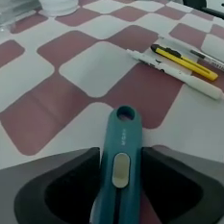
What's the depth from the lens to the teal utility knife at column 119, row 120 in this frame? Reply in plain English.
The distance from the camera to the teal utility knife at column 119, row 120 is 0.118 m.
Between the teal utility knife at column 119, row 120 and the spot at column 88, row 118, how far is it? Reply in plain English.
A straight line from the spot at column 88, row 118 to the teal utility knife at column 119, row 120 would be 0.036 m long.
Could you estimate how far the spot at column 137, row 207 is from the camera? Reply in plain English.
From the viewpoint of this photo, the spot at column 137, row 207 is 0.098 m away.
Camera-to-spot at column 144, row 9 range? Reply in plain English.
The distance between the lens and the spot at column 144, row 9 is 0.288 m.
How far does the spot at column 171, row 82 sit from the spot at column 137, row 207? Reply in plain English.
In the real scene, the spot at column 137, row 207 and the spot at column 171, row 82 are separated by 0.135 m, point to point.
